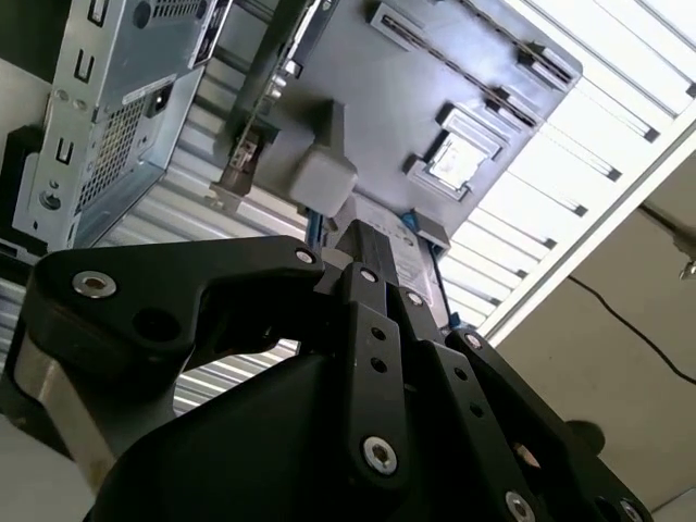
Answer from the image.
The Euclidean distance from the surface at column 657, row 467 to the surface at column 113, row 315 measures 266cm.
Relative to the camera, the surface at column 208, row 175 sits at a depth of 36cm.
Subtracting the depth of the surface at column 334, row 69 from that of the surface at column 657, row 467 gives 171cm.
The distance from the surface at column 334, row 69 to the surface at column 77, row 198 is 20cm.
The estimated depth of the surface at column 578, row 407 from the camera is 177cm.
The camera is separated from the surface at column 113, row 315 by 7cm.
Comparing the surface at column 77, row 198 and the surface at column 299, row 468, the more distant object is the surface at column 77, row 198.
